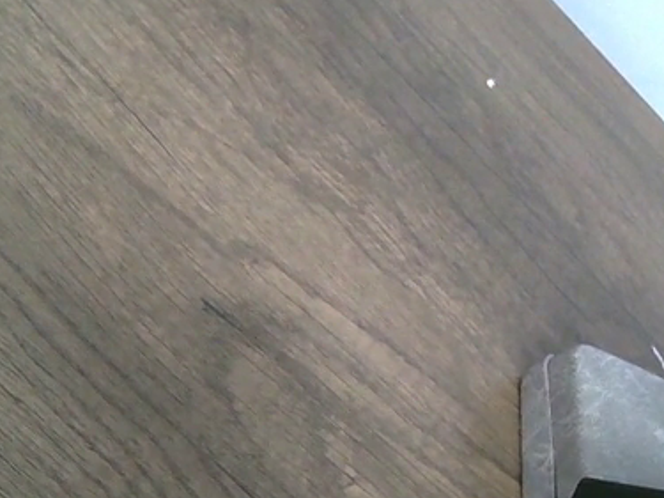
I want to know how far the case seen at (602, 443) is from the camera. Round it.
Estimated at 0.25 m.
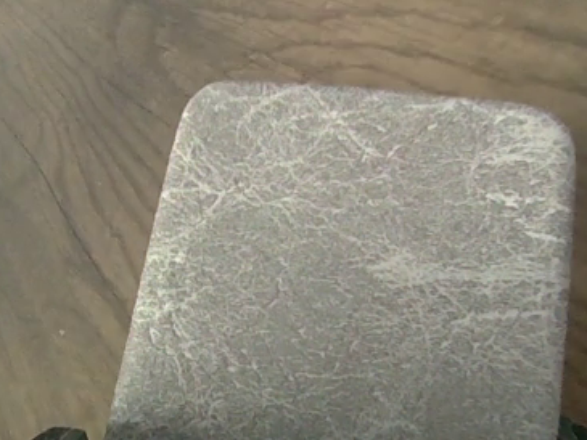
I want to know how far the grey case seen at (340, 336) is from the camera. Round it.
Estimated at 0.09 m.
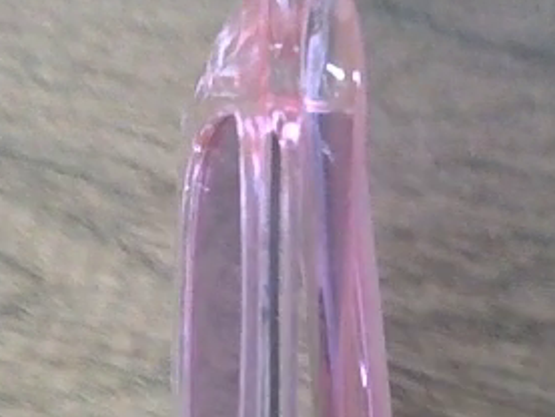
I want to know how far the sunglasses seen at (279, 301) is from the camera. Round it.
Estimated at 0.10 m.
